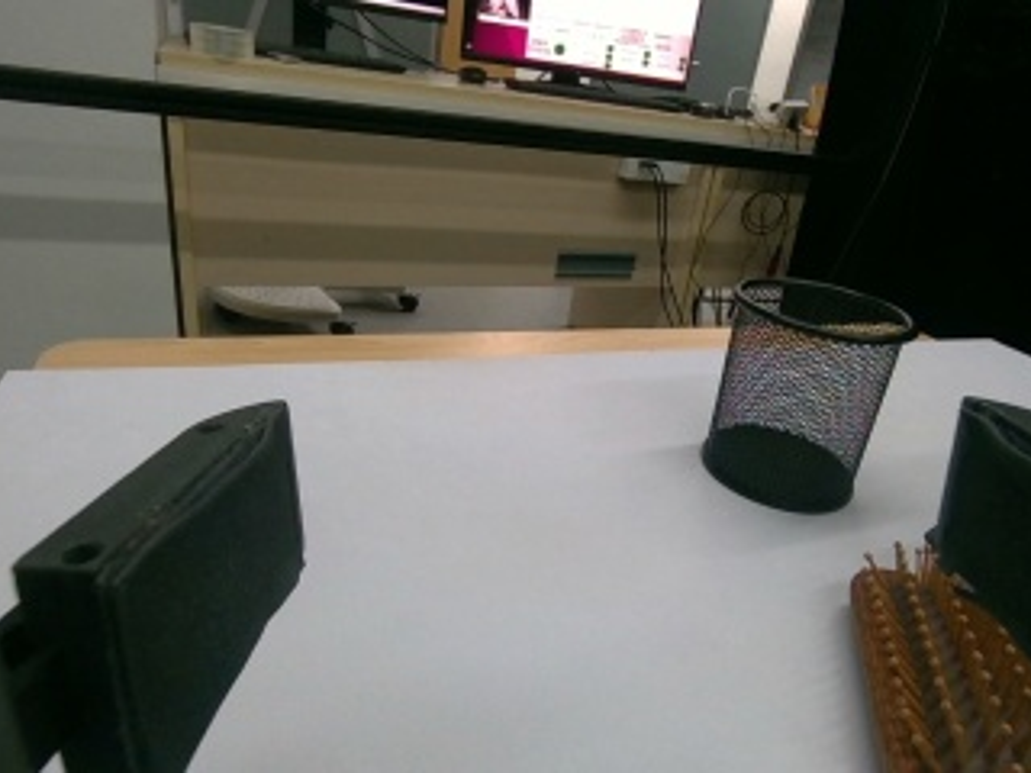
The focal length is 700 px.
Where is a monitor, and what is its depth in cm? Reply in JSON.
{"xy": [620, 40], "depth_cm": 174.4}
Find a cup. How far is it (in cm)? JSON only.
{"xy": [819, 336], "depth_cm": 31.9}
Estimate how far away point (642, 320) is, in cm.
186.0
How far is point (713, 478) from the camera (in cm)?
37.4
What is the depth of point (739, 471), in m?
0.36
